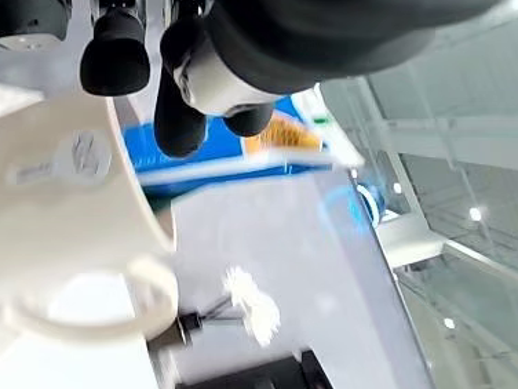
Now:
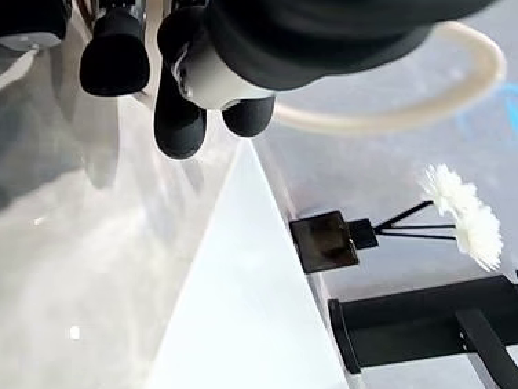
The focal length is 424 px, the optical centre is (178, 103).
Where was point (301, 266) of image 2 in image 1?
[142, 354]
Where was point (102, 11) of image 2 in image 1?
on the gripper
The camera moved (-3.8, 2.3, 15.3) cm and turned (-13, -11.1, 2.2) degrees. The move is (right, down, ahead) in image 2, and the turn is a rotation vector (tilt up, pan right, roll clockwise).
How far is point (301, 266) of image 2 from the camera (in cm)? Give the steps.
Match in image 1: (142, 354)
Lens distortion: small
Without the rotation = (142, 354) rotated by (13, 11.1, -2.2) degrees = (231, 238)
Parallax in x = 231 - 301 = -70 px
Pixels from centre = 231 - 178 = 53 px
Depth = (focal length · move right - pixels from centre · move ahead) / parallax = (424 · (-3.8) - 53 · 15.3) / (-70) = (-1611.2 - 810.9) / (-70) = -2422.1 / (-70) = 34.6 cm
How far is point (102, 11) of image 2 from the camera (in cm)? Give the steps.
Match in image 1: it moves with the camera, so can't triangulate
Estimated depth ≈ 14.7 cm
